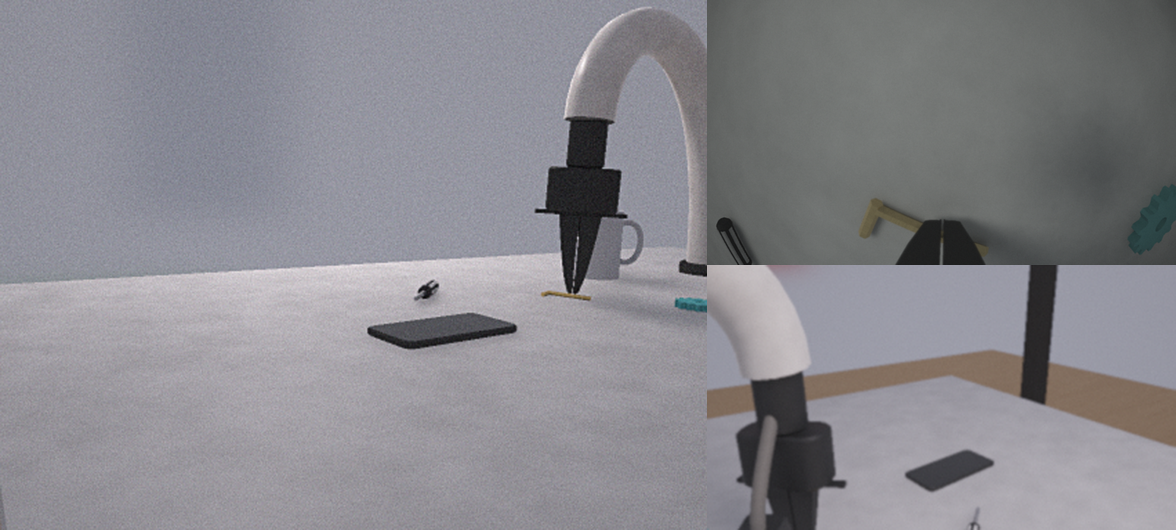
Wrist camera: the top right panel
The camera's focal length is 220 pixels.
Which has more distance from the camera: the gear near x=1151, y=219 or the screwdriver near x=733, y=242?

The screwdriver.

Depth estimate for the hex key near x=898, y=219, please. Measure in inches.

Looks like 3.6 inches.

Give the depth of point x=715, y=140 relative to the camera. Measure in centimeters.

Point x=715, y=140 sits about 9.5 centimeters away.

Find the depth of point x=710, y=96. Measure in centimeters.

8.6 centimeters or so.

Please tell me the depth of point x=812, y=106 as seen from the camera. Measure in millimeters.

Depth: 85 millimeters.

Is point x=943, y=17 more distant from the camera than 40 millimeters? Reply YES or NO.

YES.

